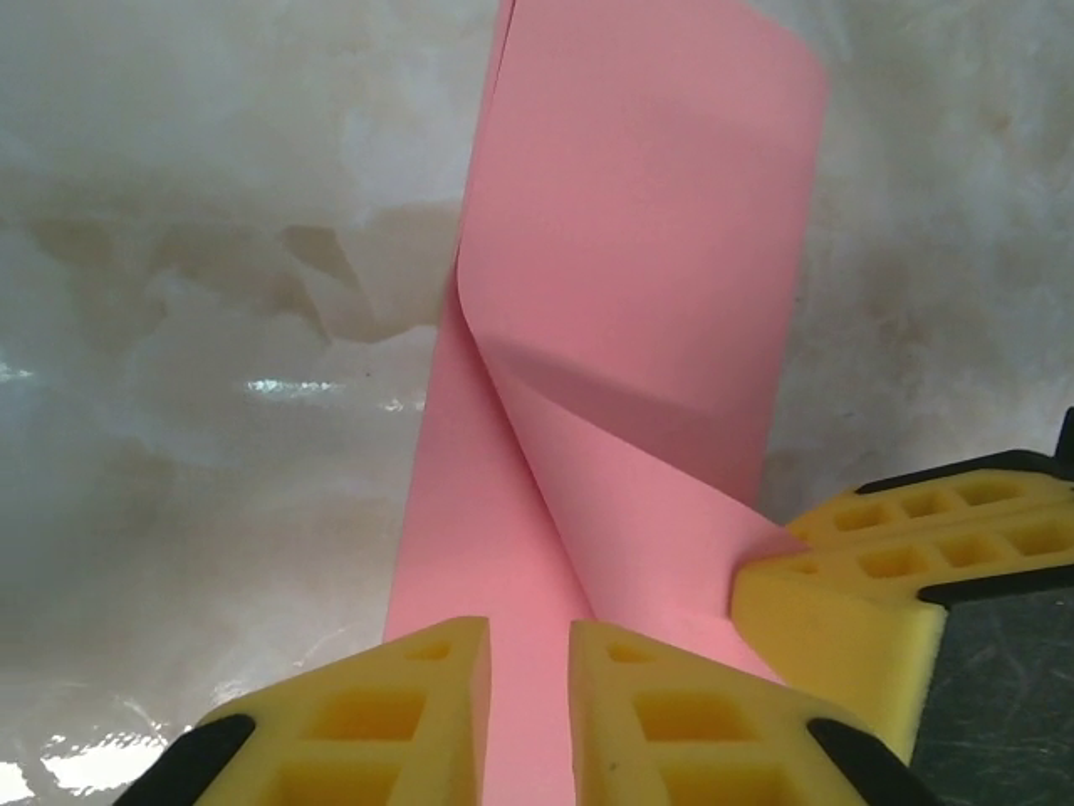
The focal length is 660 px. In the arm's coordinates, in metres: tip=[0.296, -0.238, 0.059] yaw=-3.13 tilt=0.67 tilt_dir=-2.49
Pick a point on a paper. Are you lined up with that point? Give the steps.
Paper: at (616, 311)
Going straight down, the gripper lands at: (410, 565)
Gap right in the picture: about 0.049 m
Gap up in the picture: about 0.052 m
Picture right, in the arm's axes = (cos(yaw), sin(yaw)) = (cos(-3.13), sin(-3.13)) = (-1.000, -0.012)
Picture up, in the arm's axes = (-sin(yaw), cos(yaw)) = (0.012, -1.000)
Move = gap right * picture right + gap up * picture up = 0.049 * (-1.000, -0.012) + 0.052 * (0.012, -1.000) = (-0.048, -0.053) m
New position = tip + move = (0.296, -0.238) + (-0.048, -0.053) = (0.248, -0.291) m
Distance to move = sqrt((-0.048)^2 + (-0.053)^2) = 0.072 m
Lined up (within 0.02 m)? 0.072 >= 0.02, so no
